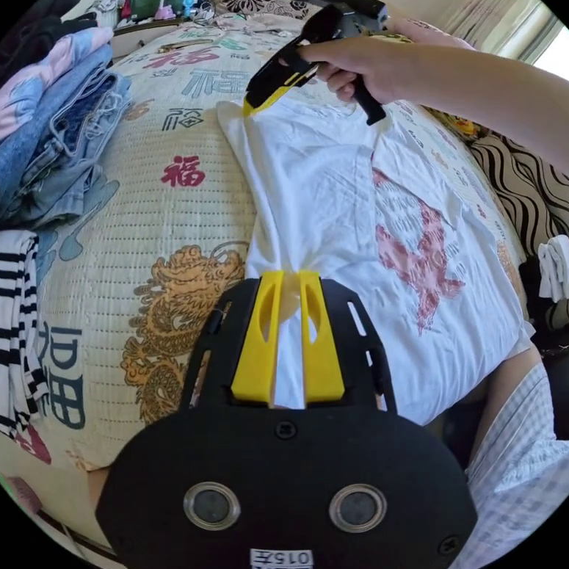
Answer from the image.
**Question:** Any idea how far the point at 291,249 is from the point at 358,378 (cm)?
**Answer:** 12.1 centimetres.

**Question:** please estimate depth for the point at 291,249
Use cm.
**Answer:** 16.8 centimetres.

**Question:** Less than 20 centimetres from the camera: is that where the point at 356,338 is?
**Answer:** Yes.

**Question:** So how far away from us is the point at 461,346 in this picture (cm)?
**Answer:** 18.6 centimetres.

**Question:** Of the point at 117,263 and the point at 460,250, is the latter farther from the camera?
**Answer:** Yes.

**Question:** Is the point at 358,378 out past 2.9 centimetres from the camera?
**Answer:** Yes.

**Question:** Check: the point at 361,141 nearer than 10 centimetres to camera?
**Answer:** No.

